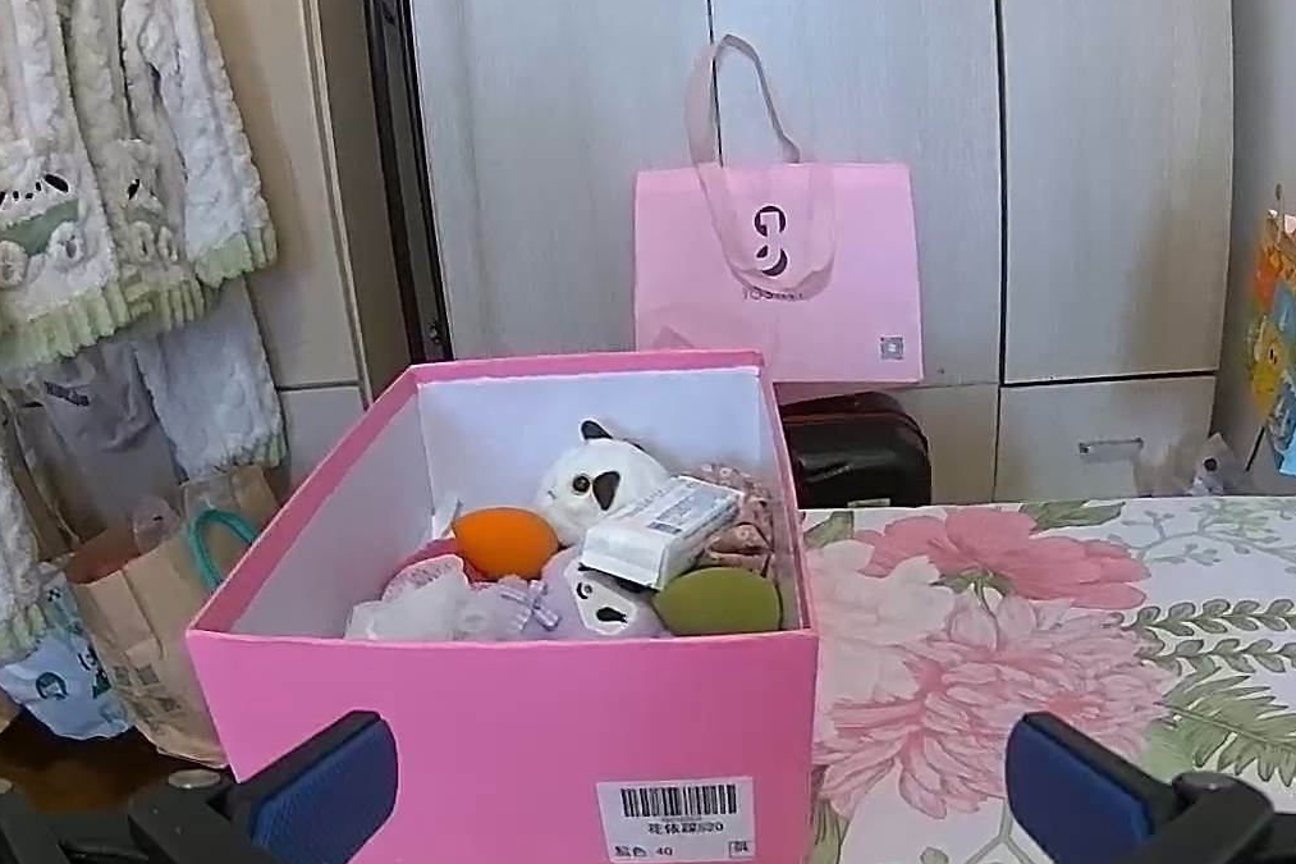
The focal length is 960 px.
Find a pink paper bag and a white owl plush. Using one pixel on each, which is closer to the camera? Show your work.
Pink paper bag: pixel (791, 260), depth ≈ 102.9 cm
White owl plush: pixel (605, 474), depth ≈ 49.3 cm
Compare the depths: 49.3 < 102.9
Closer: white owl plush
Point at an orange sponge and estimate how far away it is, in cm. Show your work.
Location: (499, 543)
Opposite edges: (456, 544), (559, 544)
Apparent size = 559 - 456 = 103 px
Actual size ≈ 5.1 cm
Depth = focal length · actual size / apparent size = 960 · 5.1 / 103 = 47.5 cm
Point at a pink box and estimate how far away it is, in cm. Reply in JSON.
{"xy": [513, 739], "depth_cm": 28.8}
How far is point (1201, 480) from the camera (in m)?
1.201
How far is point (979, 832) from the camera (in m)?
0.335
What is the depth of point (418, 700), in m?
0.283
